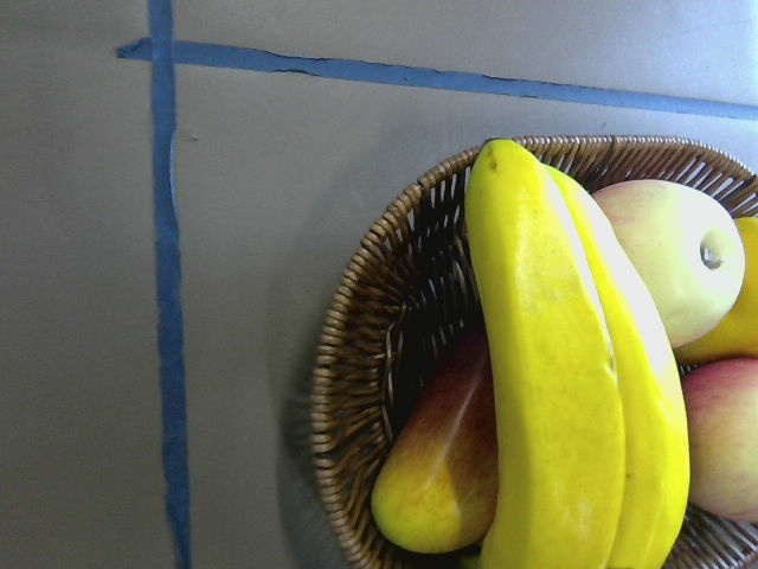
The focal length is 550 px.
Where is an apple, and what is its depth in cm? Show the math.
Location: (680, 240)
Endpoints: (647, 179), (721, 318)
Span in the image = sqrt((721 - 647)**2 + (318 - 179)**2) = 157 px
Actual span ~ 7.0 cm
Distance from the camera = focal length * actual span / span in the image = 550 * 7.0 / 157 = 24.5 cm
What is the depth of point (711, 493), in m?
0.27
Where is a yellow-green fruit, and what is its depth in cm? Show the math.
Location: (553, 368)
Endpoints: (492, 356), (611, 351)
Span in the image = sqrt((611 - 492)**2 + (356 - 351)**2) = 119 px
Actual span ~ 4.0 cm
Distance from the camera = focal length * actual span / span in the image = 550 * 4.0 / 119 = 18.5 cm
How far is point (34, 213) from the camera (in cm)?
21.2
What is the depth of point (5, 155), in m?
0.21
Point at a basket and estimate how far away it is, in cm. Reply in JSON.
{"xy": [404, 299], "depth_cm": 26.1}
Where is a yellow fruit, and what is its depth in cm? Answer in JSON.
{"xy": [732, 338], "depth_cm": 28.1}
